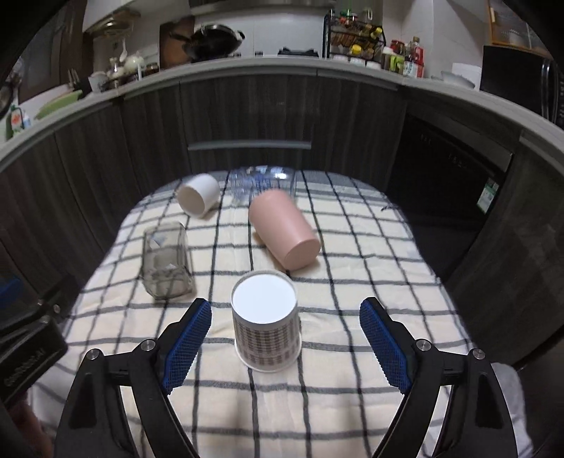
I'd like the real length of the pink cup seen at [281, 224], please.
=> 12.3 cm
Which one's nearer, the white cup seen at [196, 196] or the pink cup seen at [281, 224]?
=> the pink cup
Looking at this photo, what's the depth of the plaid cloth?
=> 16.7 cm
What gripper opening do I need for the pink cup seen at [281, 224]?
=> 6.6 cm
